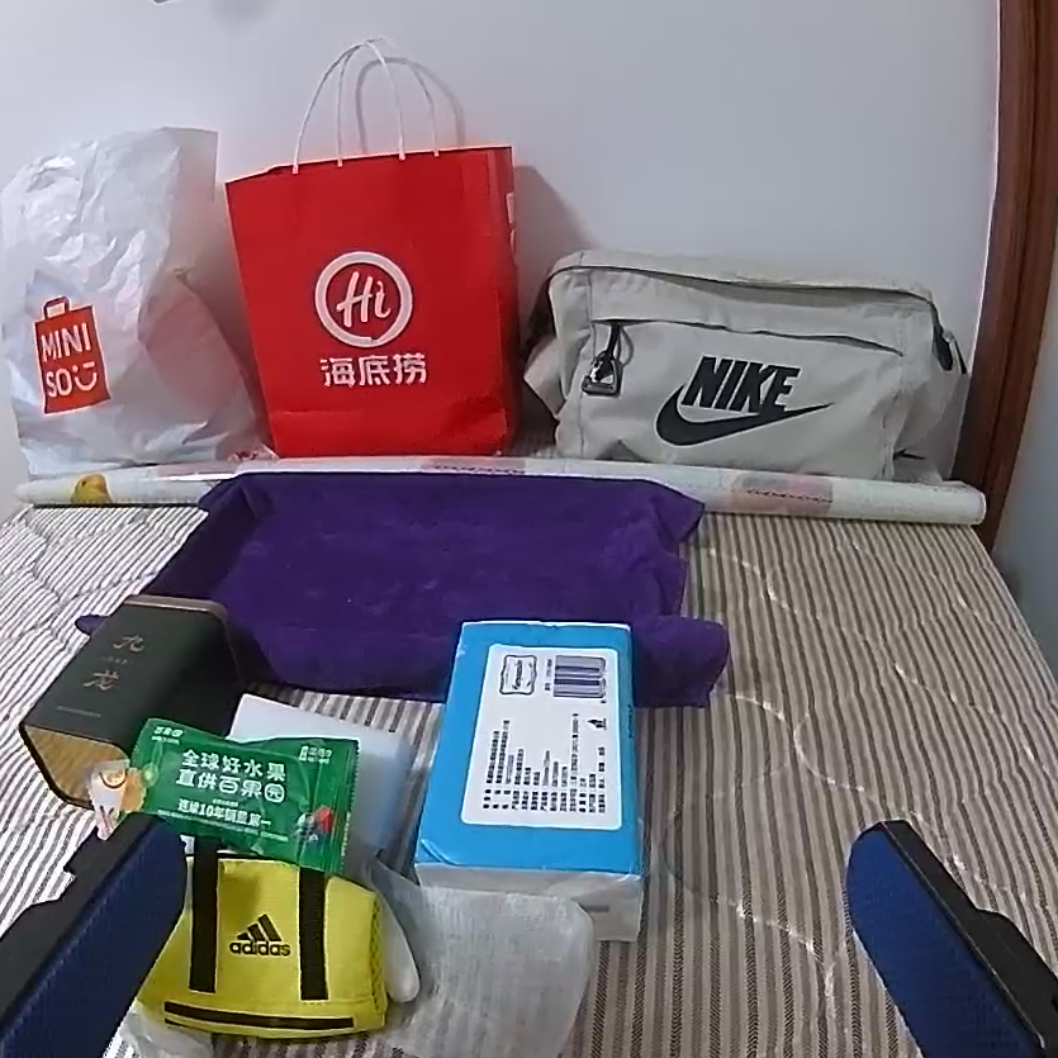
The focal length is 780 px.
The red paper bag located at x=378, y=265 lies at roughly 59.6 centimetres from the camera.
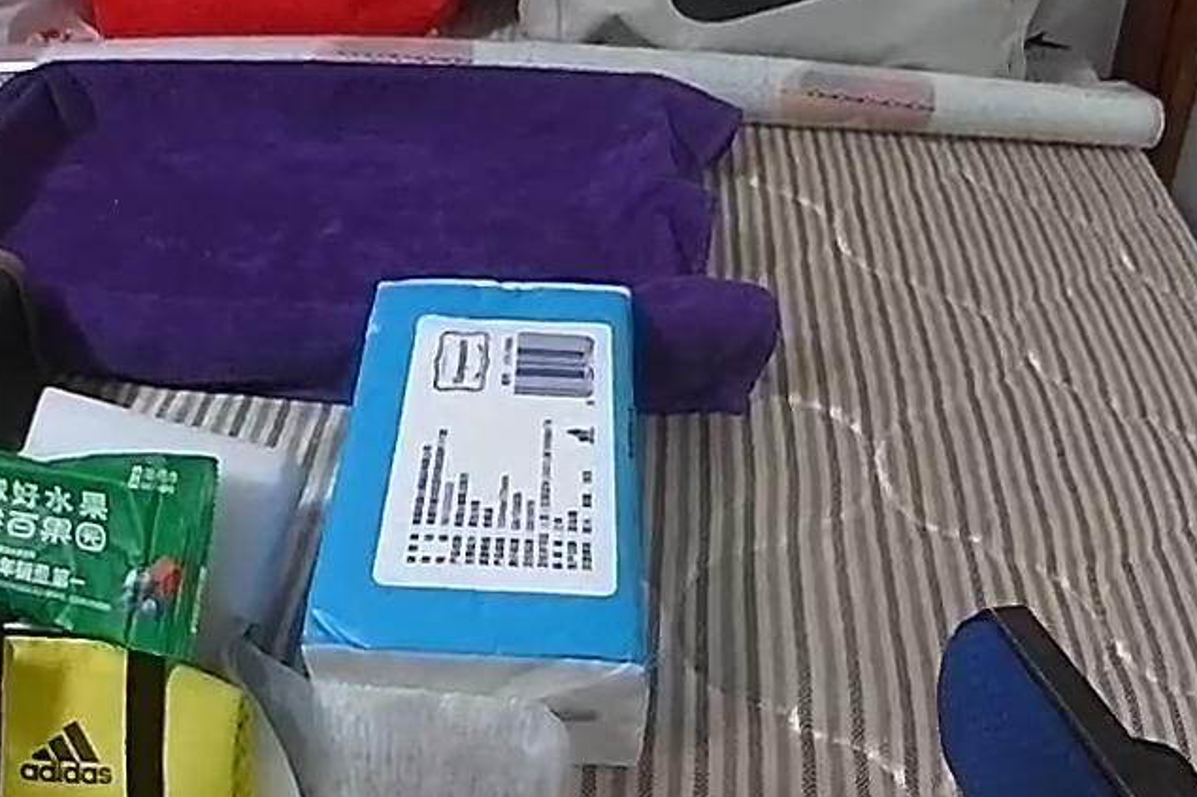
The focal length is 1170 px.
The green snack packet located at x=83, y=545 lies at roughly 31.2 centimetres from the camera.
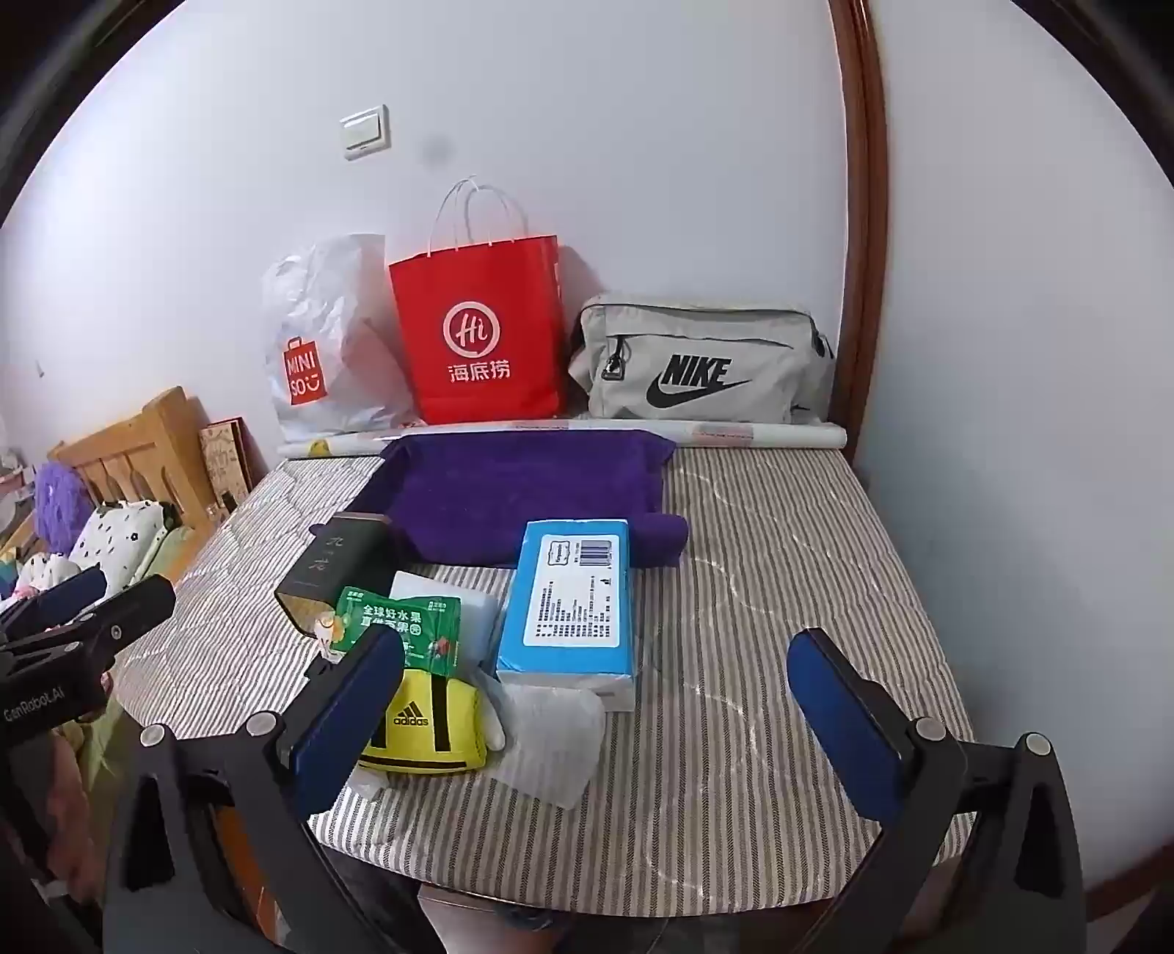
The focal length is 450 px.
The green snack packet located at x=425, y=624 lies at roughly 29.7 centimetres from the camera.
